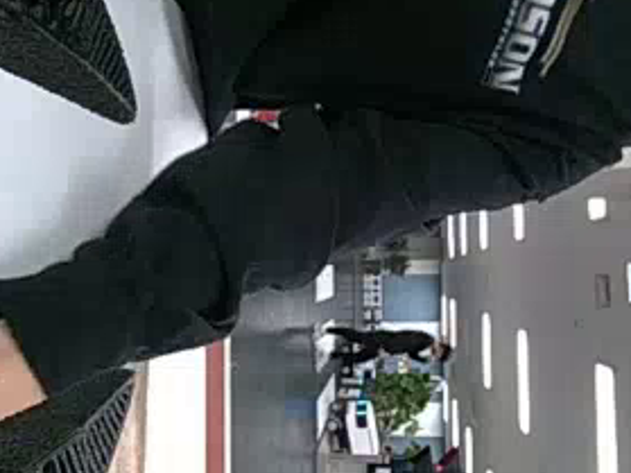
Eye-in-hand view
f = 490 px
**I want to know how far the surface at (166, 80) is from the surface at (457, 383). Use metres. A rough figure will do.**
8.49 m

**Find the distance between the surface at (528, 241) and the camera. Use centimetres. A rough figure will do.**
590 cm

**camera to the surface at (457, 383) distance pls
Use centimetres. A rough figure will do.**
816 cm

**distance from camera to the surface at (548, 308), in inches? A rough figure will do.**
204 in

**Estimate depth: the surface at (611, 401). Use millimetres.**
3605 mm

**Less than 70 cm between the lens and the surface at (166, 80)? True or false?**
true

